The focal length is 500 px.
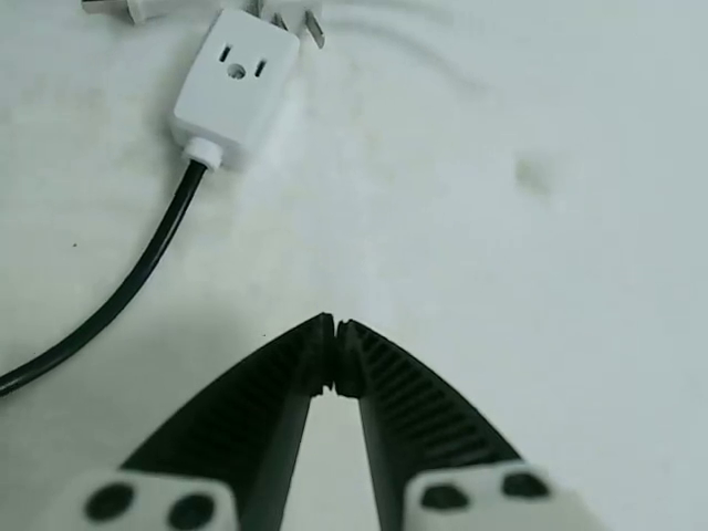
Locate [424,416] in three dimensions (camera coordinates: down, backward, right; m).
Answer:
(0.030, -0.096, 0.015)

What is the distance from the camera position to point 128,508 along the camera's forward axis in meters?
0.070

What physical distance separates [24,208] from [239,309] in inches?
2.77

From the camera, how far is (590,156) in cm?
21.6

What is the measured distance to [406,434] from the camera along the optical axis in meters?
0.091

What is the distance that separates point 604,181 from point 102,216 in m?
0.195

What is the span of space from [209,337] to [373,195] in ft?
0.250

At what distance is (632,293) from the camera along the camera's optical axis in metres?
0.201

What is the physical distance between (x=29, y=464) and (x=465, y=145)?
179mm

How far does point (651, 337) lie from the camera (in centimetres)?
19.7

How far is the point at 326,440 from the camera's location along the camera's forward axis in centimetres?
15.5

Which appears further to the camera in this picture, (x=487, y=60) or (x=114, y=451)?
(x=487, y=60)

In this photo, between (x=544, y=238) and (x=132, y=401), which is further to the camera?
(x=544, y=238)

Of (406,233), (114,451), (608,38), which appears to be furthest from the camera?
(608,38)

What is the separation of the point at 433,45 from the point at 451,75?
15 millimetres

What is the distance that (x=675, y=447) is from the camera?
0.186 meters

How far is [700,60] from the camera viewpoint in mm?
253

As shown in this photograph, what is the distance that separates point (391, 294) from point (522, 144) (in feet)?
0.295

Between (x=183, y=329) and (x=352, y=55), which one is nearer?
(x=183, y=329)

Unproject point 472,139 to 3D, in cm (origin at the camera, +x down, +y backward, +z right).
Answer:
(-4.9, -20.2, 5.0)

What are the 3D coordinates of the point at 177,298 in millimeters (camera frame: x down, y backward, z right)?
(11, -156, -53)

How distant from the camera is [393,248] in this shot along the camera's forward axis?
0.589 feet

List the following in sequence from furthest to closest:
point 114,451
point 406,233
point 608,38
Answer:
point 608,38, point 406,233, point 114,451
